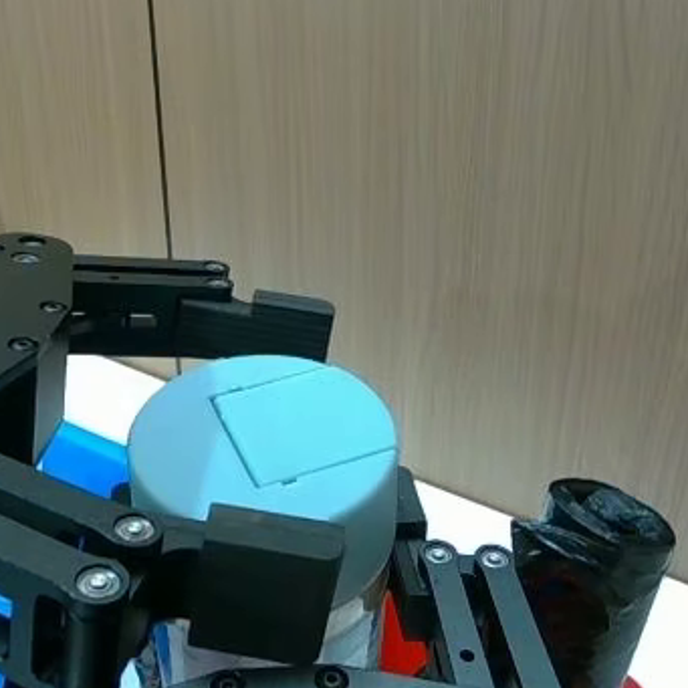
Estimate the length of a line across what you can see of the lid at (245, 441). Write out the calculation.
Real span ≈ 4.3 cm
Endpoints: (153, 398), (394, 511)
Span in the image = √((394 - 153)² + (511 - 398)²) = 266 px
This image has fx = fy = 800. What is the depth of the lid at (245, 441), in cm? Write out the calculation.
Depth = focal length · real span / span in the image = 800 · 4.3 / 266 = 12.9 cm
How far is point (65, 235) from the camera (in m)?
0.751
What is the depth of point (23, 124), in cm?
73.7
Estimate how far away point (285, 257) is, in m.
0.593
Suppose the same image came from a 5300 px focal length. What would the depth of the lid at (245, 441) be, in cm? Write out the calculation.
Depth = focal length · real span / span in the image = 5300 · 4.3 / 266 = 85.7 cm
